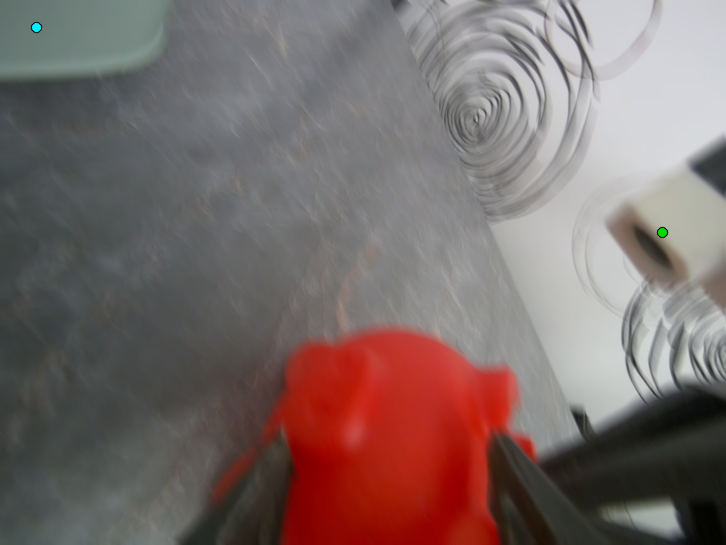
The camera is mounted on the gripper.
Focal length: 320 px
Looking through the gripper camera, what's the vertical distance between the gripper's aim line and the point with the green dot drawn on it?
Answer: 51 mm up.
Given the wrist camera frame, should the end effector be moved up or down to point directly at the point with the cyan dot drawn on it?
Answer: Up.
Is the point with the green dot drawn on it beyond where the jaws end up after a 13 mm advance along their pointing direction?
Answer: Yes.
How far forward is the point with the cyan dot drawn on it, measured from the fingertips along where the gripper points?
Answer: 60 mm.
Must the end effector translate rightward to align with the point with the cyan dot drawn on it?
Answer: No.
